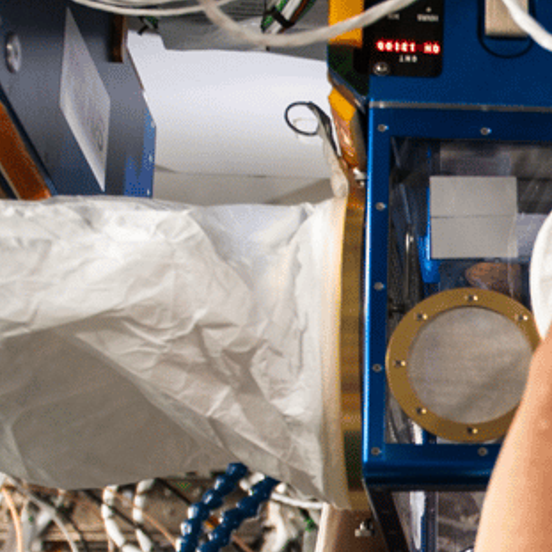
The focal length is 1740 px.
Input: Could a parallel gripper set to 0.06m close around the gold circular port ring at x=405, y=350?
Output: No
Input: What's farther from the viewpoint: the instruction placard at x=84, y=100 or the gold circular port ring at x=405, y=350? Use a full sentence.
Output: Of the instruction placard at x=84, y=100 and the gold circular port ring at x=405, y=350, the one farther from the camera is the instruction placard.
